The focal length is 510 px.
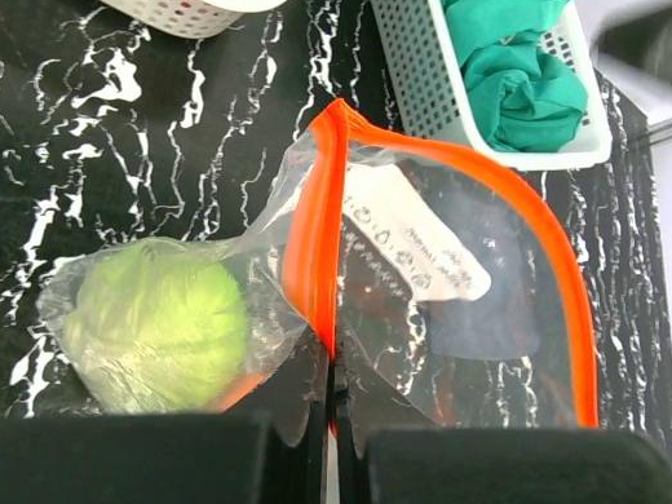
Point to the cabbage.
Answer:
(160, 325)

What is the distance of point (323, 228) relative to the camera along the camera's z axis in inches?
5.19

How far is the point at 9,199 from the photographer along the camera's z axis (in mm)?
305

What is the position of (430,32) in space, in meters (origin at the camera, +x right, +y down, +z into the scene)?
(0.083, -0.192, 0.444)

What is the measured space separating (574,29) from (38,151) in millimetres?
570

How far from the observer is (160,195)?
36.2cm

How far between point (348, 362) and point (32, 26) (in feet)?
1.141

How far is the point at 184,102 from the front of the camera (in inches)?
15.32

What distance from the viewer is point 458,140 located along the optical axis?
1.445ft

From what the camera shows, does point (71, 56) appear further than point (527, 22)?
No

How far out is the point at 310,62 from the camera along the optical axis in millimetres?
475

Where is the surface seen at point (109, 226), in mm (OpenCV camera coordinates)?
(-151, -17, 336)

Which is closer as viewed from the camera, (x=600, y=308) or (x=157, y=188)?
(x=157, y=188)

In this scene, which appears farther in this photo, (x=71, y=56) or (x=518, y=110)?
(x=518, y=110)

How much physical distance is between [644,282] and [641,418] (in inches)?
8.63

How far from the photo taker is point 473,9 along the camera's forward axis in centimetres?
42.5

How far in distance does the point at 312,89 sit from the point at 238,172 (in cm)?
12.2

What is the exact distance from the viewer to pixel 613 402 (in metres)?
0.660
